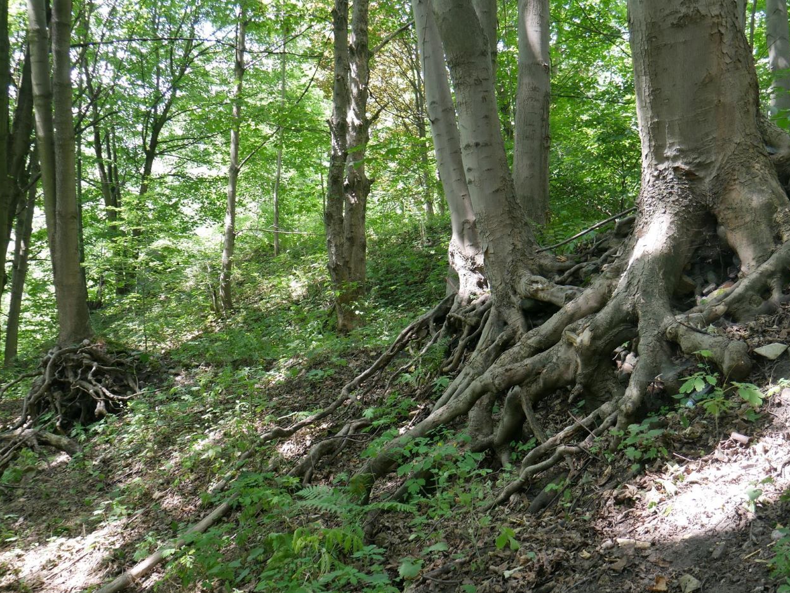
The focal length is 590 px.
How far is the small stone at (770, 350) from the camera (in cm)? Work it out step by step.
Opposite edges: (756, 354), (787, 346)
Actual size ≈ 19.0 cm
Size in pixels = √((787 - 756)² + (354 - 346)²) = 32 px
Distance from the camera = focal length × actual size / size in pixels = 590 × 19.0 / 32 = 350.3 cm
